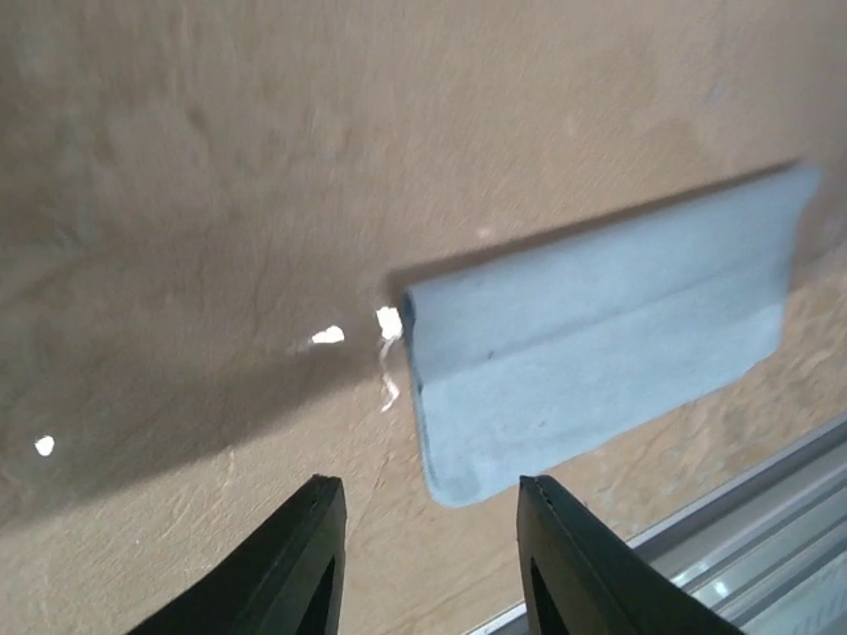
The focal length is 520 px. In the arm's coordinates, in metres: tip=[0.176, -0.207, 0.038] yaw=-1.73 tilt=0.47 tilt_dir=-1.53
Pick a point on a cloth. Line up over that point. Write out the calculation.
Cloth: at (610, 331)
Going straight down, the gripper lands at: (372, 422)
Error right in the picture ≈ 0.071 m
Error up in the picture ≈ 0.010 m
Picture right, in the arm's axes = (cos(yaw), sin(yaw)) = (cos(-1.73), sin(-1.73)) = (-0.159, -0.987)
Picture up, in the arm's axes = (-sin(yaw), cos(yaw)) = (0.987, -0.159)
Move = error right · picture right + error up · picture up = 0.071 · (-0.159, -0.987) + 0.010 · (0.987, -0.159) = (-0.001, -0.072) m
Target = tip + move = (0.176, -0.207) + (-0.001, -0.072) = (0.175, -0.279) m
Distance to move = √((-0.001)² + (-0.072)²) = 0.072 m
Lined up before the move (within 0.02 m)? 0.072 ≥ 0.02, so no
